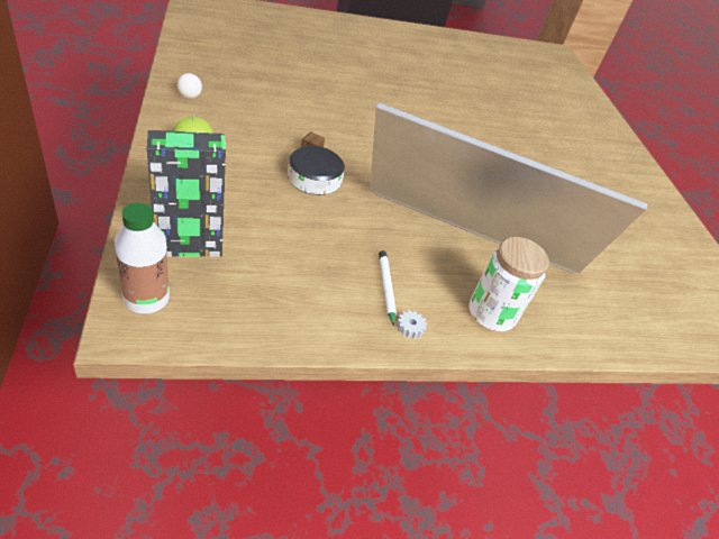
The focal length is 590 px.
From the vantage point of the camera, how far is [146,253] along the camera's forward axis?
0.614 m

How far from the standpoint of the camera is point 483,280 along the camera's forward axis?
2.407 feet

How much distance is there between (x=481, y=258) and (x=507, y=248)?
15.3 centimetres

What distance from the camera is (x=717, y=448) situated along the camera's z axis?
1.617 meters

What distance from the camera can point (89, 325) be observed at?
65.2 cm

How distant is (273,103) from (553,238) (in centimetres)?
53.8

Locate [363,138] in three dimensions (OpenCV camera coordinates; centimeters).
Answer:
(0.7, -22.6, 101.4)

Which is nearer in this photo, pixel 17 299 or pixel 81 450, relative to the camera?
pixel 81 450

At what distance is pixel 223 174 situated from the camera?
2.185ft

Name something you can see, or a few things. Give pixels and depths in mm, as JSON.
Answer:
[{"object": "bottle", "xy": [142, 261], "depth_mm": 617}, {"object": "ball", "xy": [189, 85], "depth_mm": 969}, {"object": "box", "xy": [188, 190], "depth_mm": 673}, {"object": "gear", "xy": [411, 325], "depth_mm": 726}]

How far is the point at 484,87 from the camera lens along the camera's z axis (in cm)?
123.6

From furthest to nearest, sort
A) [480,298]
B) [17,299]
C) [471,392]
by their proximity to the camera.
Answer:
[471,392]
[17,299]
[480,298]

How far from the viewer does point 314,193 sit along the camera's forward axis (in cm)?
87.6

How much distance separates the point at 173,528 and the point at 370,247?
2.601 feet

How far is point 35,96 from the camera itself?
6.995ft

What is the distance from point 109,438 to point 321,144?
852 mm

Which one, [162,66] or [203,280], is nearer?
[203,280]

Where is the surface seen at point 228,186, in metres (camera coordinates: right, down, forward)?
(-0.192, -0.121, 0.859)
